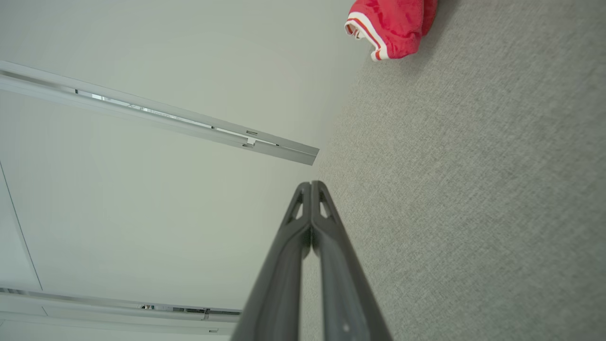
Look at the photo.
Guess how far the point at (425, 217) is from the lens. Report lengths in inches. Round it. 7 in
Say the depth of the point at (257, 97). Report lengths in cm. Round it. 71 cm
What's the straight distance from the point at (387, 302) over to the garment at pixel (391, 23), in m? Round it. 0.24 m
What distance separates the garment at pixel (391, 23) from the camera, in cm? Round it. 21 cm
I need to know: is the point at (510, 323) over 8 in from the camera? No
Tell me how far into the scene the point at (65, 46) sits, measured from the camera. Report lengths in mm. 570 mm
